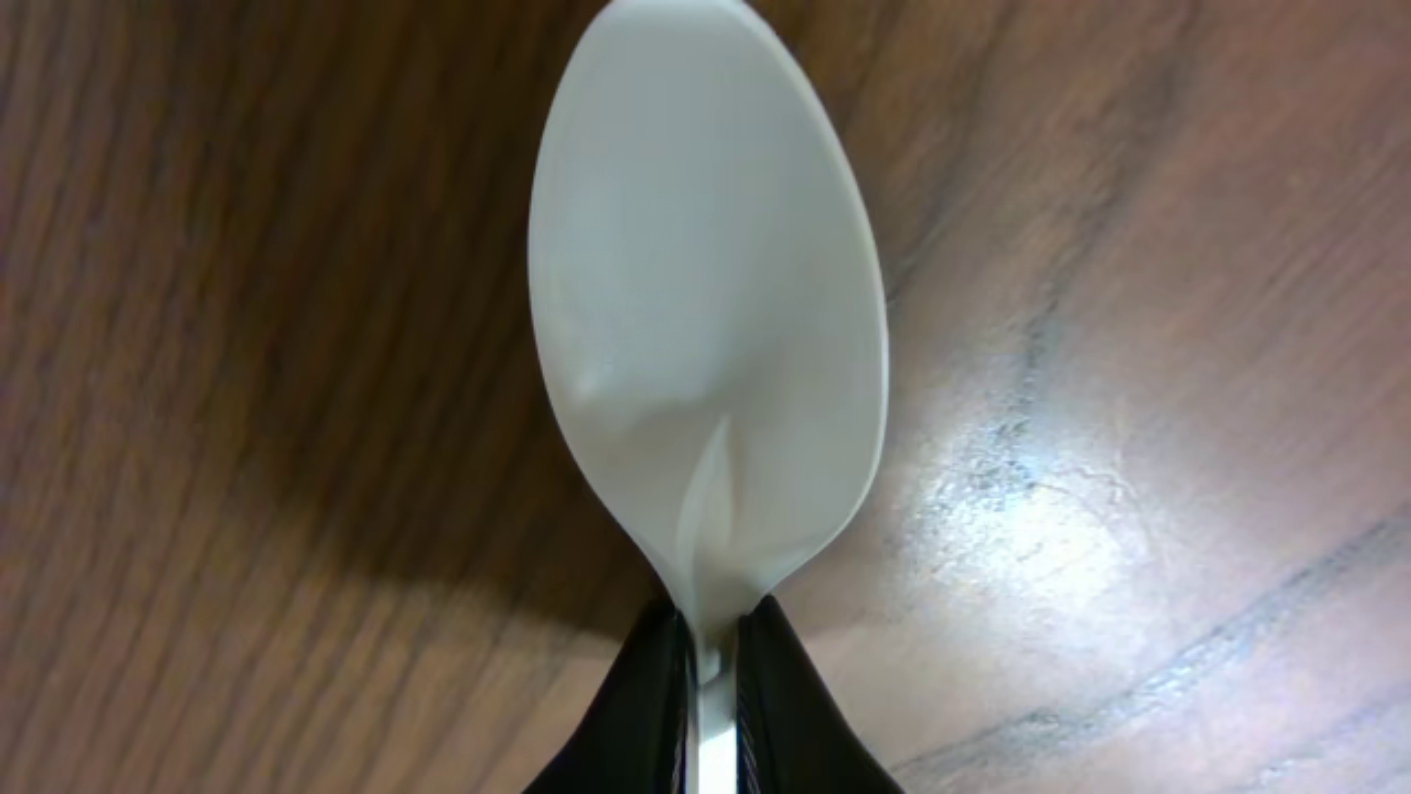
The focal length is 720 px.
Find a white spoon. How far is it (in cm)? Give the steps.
Location: (708, 276)
Edge pixels: (559, 419), (885, 353)
Apparent span = sqrt((885 - 559)^2 + (419 - 353)^2) = 333 px
Actual span ≈ 3.8 cm
Distance = focal length * actual span / apparent span = 720 * 3.8 / 333 = 8.2 cm
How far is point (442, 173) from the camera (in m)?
0.077
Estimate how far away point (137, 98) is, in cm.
7.6
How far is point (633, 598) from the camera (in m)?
0.095
